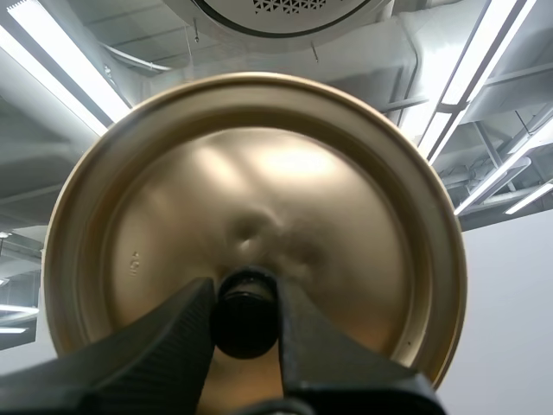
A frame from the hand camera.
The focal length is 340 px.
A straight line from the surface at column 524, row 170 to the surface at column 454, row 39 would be 3.48 meters long.
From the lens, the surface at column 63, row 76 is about 1.46 meters away.
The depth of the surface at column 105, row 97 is 1.60 meters.
